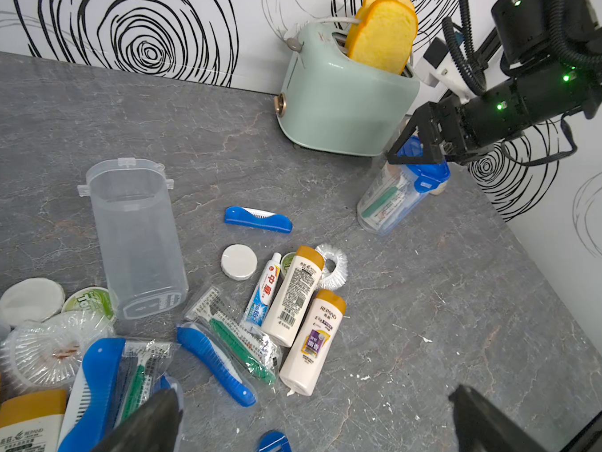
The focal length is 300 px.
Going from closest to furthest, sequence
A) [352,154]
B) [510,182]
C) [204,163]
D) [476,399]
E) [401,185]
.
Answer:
1. [476,399]
2. [401,185]
3. [204,163]
4. [352,154]
5. [510,182]

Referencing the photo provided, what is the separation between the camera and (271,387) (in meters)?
0.322

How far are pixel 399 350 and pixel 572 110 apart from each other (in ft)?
1.068

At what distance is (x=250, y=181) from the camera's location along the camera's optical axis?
1.566 ft

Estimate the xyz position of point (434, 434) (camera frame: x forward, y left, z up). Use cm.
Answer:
(35.5, -16.5, -23.9)

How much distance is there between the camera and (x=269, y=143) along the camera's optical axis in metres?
0.545

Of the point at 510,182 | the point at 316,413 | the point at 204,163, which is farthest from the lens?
the point at 510,182

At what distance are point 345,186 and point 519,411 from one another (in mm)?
421

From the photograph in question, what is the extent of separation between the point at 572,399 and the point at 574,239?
0.328 m

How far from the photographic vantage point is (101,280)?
323mm

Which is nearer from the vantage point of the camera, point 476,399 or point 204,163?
point 476,399

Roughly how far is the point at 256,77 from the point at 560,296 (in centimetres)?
81.8

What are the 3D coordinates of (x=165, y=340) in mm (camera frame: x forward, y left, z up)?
(313, 139, -111)

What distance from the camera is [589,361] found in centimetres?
53.1

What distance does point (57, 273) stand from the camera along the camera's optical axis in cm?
31.3

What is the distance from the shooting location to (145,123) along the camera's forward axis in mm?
466

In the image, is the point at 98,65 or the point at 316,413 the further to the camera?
the point at 98,65

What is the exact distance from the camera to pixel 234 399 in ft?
0.997

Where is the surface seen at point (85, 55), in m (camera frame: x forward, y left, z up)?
(0.505, 0.351, 0.261)

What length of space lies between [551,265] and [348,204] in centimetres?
53.0

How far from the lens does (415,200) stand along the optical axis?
0.431m

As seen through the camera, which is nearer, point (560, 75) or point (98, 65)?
point (560, 75)

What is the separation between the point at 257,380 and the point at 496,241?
0.588m
